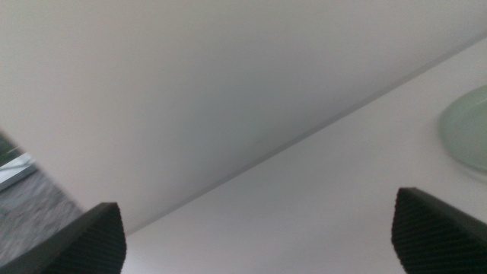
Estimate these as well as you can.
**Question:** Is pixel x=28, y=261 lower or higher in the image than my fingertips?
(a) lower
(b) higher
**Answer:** (a)

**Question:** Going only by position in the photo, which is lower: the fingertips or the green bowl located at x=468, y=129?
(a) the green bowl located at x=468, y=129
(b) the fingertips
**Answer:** (b)

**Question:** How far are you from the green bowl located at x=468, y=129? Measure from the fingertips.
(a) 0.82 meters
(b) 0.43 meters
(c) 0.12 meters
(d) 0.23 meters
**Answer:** (b)

